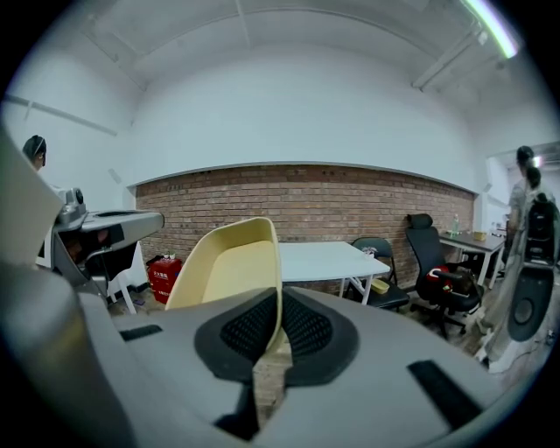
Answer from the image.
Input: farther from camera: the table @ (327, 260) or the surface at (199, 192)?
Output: the surface at (199, 192)
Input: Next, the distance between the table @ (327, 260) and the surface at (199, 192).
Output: approx. 49.8 in
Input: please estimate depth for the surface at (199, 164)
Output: approx. 39.1 in
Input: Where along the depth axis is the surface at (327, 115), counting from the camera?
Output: approx. 35.7 in
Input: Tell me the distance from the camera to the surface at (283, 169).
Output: approx. 43.4 in
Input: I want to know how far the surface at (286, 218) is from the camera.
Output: approx. 45.1 in
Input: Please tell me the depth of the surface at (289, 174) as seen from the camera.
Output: approx. 43.6 in
